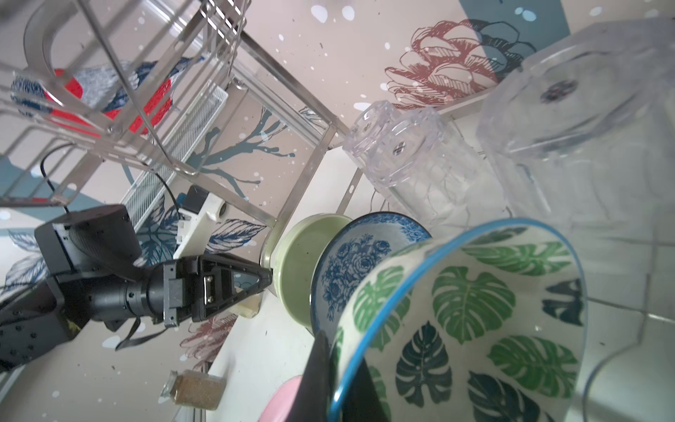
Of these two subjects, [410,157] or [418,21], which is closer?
[410,157]

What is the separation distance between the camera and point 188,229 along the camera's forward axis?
286mm

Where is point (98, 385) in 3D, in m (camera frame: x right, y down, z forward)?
(-0.595, 0.416, 0.593)

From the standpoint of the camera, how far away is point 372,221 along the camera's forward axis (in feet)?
0.608

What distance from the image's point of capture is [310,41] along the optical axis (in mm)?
497

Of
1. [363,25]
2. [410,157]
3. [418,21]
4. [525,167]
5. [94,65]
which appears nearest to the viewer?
[525,167]

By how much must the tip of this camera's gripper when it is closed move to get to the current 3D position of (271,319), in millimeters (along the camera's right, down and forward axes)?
(-139, 176, 417)

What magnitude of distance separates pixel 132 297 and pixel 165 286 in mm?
52

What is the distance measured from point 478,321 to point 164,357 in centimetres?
83.2

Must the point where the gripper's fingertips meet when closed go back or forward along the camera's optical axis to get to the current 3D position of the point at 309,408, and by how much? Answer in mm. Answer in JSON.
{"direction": "back", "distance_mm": 34}

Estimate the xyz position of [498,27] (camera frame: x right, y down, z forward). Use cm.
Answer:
(21.3, -22.2, 31.2)

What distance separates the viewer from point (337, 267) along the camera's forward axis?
0.208 metres

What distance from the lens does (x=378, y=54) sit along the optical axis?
439 millimetres

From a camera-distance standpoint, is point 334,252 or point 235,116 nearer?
point 334,252

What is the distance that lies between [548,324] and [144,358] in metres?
0.869

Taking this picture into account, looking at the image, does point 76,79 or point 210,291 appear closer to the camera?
point 210,291

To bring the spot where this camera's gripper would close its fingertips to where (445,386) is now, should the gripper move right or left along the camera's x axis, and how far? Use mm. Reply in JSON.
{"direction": "right", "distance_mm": 58}

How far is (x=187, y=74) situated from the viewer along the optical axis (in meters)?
0.647

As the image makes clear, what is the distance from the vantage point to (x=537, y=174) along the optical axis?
0.106m

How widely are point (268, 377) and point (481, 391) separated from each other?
401 mm

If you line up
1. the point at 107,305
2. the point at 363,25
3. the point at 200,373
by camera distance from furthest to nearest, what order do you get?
the point at 200,373 > the point at 363,25 > the point at 107,305

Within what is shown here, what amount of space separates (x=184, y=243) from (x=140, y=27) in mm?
645

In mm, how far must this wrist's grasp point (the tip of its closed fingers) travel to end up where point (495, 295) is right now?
86

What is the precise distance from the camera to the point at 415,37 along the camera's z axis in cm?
38.0

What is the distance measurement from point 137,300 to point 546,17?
557 mm

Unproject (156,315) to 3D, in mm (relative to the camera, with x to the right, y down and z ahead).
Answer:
(-202, 114, 267)

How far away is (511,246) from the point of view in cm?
9.9
